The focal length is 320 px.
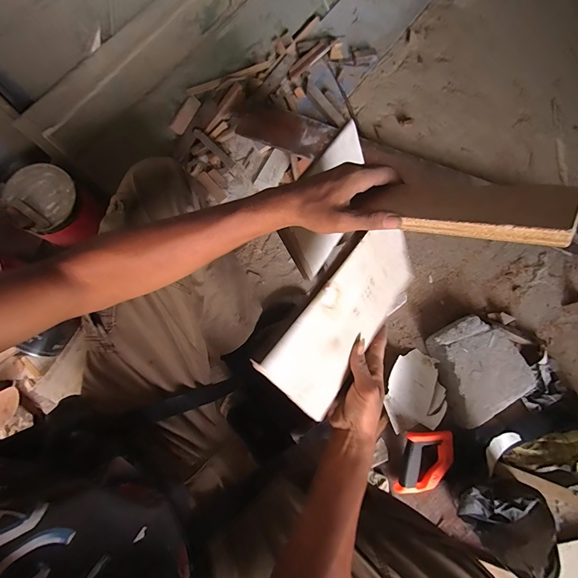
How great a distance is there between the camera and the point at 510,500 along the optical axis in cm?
57.0

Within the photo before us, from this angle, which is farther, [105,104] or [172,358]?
[105,104]

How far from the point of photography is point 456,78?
3.177ft

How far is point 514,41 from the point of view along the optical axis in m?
1.00

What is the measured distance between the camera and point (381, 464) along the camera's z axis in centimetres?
70.5

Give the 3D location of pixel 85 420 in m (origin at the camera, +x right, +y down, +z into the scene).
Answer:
(-0.239, 0.154, 0.378)

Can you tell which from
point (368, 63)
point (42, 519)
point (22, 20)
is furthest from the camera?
point (368, 63)

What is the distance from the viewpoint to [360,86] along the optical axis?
3.129ft

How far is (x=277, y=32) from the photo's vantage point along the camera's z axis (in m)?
0.93

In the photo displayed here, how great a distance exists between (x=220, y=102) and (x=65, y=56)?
1.126 ft

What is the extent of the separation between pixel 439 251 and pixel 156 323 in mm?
713

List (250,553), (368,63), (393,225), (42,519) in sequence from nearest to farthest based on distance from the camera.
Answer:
(42,519)
(393,225)
(250,553)
(368,63)

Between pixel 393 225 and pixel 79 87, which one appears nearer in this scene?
pixel 393 225

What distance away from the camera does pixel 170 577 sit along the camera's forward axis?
0.991 ft

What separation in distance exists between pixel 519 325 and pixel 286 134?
753 mm

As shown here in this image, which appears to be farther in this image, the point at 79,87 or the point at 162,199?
the point at 79,87

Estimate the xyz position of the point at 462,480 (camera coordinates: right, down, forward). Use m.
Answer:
(0.366, 0.403, 0.680)

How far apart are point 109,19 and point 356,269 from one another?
0.80 meters

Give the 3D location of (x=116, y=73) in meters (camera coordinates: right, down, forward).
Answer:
(-0.393, -0.490, 0.736)

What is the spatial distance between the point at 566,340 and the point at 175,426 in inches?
35.54

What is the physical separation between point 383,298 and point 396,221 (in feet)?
0.44

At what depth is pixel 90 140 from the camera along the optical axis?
732 millimetres

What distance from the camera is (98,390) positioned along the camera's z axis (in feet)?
1.42
